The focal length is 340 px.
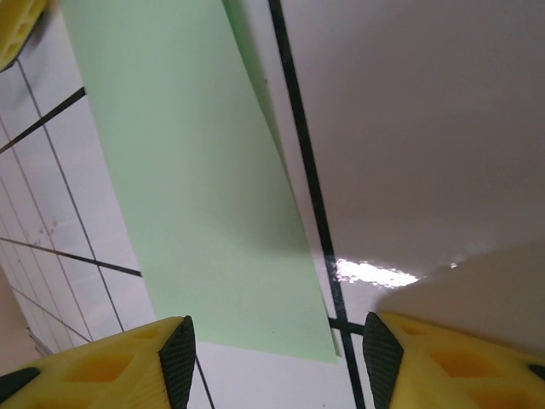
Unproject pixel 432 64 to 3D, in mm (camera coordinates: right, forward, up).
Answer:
(31, 64, 28)

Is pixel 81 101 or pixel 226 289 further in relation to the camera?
pixel 81 101

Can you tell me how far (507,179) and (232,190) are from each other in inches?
3.07

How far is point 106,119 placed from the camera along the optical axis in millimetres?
157

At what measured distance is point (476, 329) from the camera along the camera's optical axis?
0.08 meters

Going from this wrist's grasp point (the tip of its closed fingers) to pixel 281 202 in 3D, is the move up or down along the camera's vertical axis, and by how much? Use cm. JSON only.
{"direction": "up", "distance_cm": 3.6}

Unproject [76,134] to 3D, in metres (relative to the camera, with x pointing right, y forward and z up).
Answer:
(-0.109, 0.186, 0.041)

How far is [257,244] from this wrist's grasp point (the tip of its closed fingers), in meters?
0.03

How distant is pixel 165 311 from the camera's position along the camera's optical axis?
18.6 centimetres

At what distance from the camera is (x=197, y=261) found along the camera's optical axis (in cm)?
14.5

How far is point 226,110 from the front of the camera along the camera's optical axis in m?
0.10

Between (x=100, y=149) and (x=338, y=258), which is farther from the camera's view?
(x=100, y=149)

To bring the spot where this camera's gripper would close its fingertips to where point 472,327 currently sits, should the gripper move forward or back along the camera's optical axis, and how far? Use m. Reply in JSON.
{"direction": "back", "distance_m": 0.017}

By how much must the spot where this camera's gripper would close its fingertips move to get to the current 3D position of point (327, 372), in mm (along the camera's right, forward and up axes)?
(17, 21, -22)

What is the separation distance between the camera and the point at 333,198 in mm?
89

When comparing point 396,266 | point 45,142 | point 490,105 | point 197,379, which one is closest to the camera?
point 490,105

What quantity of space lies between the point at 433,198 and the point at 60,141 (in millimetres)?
216

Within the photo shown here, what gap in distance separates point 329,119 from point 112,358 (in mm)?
73

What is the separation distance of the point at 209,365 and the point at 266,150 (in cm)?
12.6

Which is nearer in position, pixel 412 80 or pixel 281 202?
pixel 412 80

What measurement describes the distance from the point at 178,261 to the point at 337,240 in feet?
0.30

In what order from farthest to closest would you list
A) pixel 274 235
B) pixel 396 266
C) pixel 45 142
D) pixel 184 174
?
pixel 45 142 → pixel 184 174 → pixel 274 235 → pixel 396 266

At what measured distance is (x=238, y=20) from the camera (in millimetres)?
90

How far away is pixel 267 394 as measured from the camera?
14.5 cm

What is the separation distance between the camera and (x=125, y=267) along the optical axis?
0.20 m

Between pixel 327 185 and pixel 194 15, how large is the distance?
0.211 ft

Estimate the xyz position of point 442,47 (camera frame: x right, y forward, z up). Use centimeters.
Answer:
(3.2, 6.2, 3.0)
